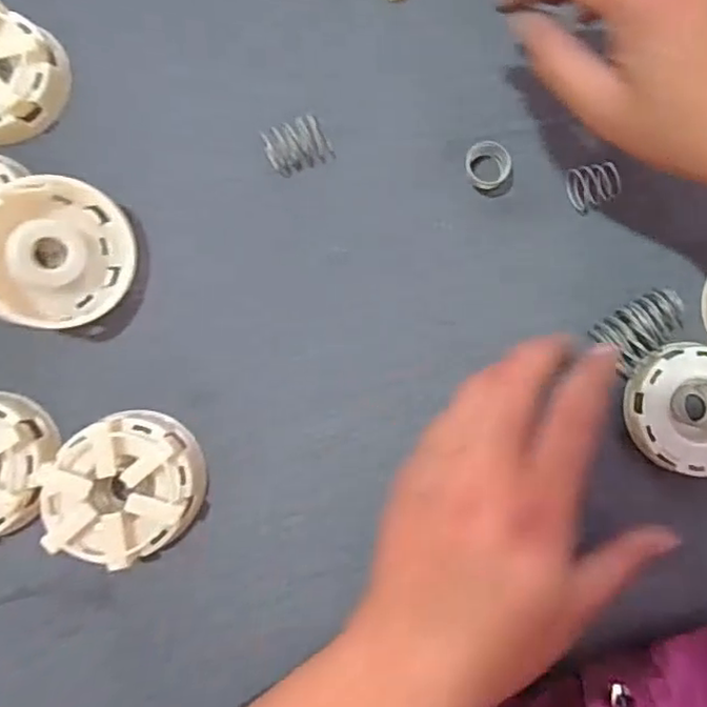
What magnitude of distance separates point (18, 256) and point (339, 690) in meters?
0.227

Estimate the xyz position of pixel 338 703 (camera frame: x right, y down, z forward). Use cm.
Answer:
(-0.2, 13.1, 28.2)

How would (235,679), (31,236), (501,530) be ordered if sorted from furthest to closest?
(235,679) > (31,236) > (501,530)

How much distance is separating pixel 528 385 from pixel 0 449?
241 mm

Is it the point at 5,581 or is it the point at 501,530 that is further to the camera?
the point at 5,581

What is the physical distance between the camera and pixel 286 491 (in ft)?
1.183

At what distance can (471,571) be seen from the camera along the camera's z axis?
0.261 meters

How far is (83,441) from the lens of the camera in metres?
0.341

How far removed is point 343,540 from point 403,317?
4.61 inches

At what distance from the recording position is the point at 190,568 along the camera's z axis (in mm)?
360

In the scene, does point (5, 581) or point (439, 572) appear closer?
point (439, 572)

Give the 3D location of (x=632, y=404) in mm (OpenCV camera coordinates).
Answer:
(148, 26, 335)

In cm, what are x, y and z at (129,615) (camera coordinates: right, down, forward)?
(-9.9, 11.9, 35.9)

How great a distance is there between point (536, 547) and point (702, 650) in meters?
0.114

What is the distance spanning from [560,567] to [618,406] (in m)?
0.110

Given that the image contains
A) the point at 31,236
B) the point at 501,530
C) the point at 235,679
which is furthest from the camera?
the point at 235,679

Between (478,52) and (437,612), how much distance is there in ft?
0.912

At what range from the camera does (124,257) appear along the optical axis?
1.134ft

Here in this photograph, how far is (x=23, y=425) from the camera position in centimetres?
34.8

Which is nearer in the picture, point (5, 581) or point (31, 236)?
point (31, 236)

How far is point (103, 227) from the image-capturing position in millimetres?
349

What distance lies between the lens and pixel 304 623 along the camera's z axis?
35.1 cm

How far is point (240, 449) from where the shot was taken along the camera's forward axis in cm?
36.3
